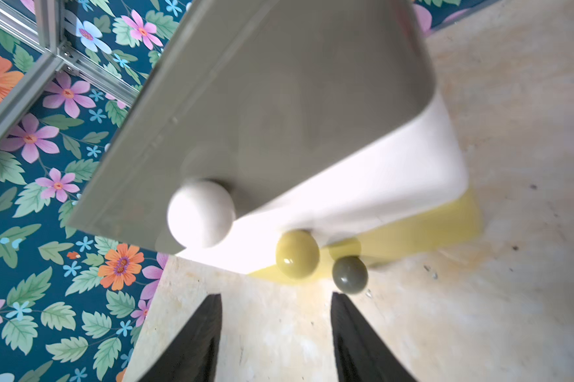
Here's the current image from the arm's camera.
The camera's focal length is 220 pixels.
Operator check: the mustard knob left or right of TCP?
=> Right
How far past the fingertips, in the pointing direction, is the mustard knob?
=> 0.037 m
